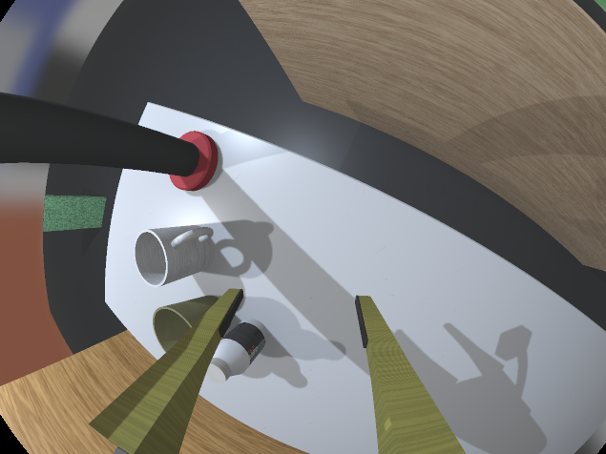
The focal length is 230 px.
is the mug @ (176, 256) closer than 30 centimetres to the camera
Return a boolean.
True

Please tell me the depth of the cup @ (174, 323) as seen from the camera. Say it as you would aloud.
Twenty-eight centimetres

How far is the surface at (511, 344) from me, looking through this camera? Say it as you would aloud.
Twenty-one centimetres

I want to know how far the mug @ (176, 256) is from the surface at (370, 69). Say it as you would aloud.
Sixty-two centimetres

